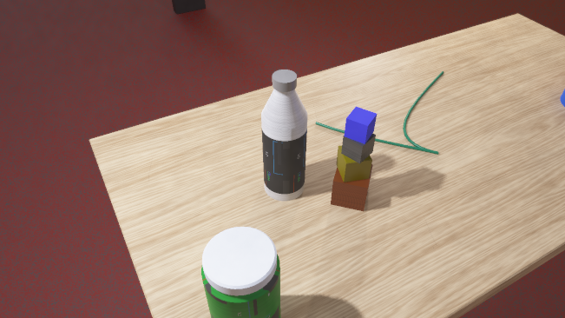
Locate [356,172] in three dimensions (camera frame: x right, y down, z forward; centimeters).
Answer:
(10.0, 1.8, 59.1)

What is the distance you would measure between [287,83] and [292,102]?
29mm

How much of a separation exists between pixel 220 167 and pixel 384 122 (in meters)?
0.300

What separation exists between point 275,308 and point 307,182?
0.259m

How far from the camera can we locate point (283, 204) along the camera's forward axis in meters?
0.636

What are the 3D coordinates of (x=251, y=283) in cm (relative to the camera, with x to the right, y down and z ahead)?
(-2.7, 10.9, 38.7)

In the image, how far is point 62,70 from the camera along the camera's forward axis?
83.35 inches

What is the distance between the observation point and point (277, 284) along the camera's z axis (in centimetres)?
41.9

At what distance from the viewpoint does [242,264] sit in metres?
0.401

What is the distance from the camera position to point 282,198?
2.091 feet

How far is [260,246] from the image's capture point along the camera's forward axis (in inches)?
16.37

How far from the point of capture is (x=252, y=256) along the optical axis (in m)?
0.407

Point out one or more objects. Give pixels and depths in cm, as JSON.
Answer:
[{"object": "cube", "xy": [358, 149], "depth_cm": 56.3}, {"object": "bottle", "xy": [284, 139], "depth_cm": 56.1}, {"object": "block", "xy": [360, 124], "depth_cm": 54.2}]

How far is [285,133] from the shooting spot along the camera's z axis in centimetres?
55.4
